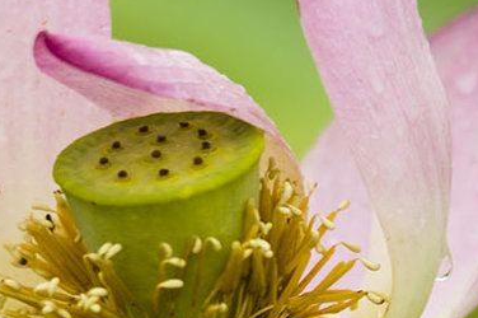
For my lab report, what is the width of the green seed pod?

2.9 cm

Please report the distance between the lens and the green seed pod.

37.9 cm

